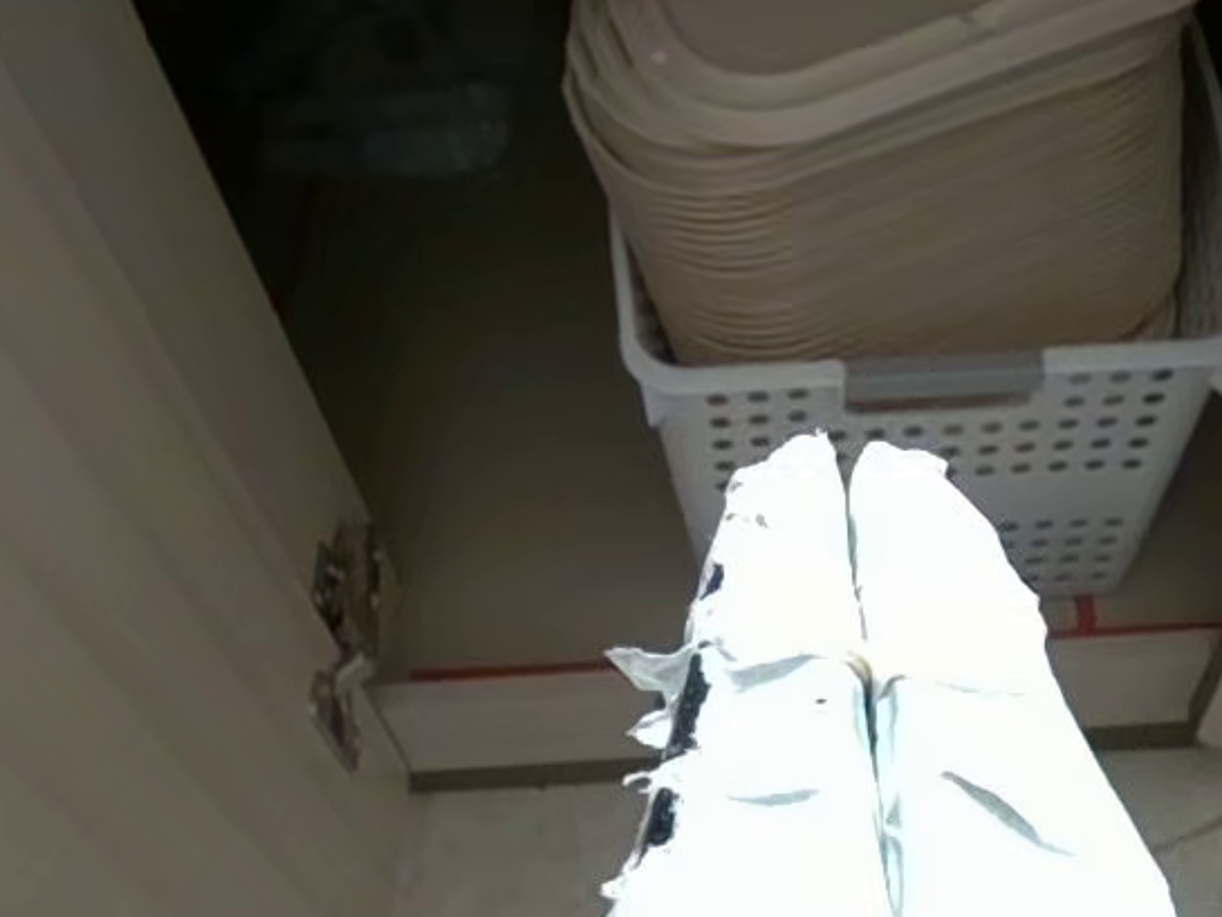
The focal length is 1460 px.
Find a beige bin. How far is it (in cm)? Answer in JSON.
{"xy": [873, 21], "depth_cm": 50.7}
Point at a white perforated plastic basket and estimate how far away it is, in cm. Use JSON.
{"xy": [1052, 424], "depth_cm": 62.2}
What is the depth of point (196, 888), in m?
0.503
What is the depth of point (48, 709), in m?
0.413
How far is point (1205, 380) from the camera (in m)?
0.594
